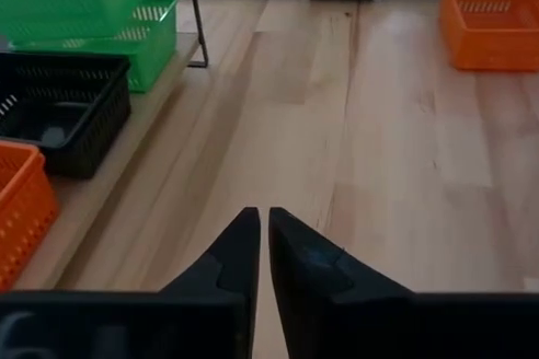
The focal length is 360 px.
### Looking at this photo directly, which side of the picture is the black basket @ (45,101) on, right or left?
left

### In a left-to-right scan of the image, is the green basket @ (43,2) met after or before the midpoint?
before

